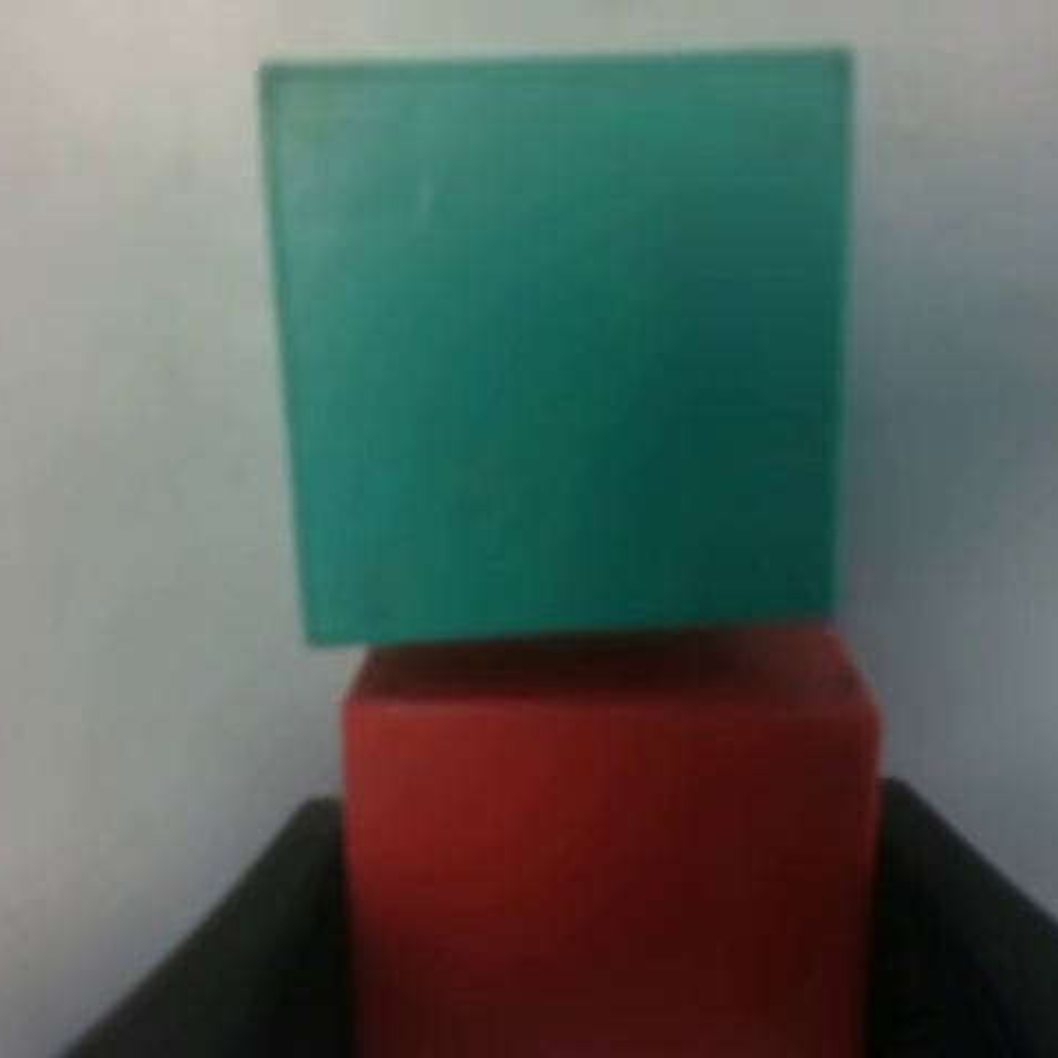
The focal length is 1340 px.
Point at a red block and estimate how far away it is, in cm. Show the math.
Location: (607, 862)
Endpoints: (347, 841), (873, 841)
Span in pixels = 873 - 347 = 526 px
Physical span: about 4.1 cm
Depth = focal length * physical span / span in pixels = 1340 * 4.1 / 526 = 10.4 cm
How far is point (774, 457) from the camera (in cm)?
9.9
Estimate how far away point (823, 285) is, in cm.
9.6
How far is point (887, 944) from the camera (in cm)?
10.7
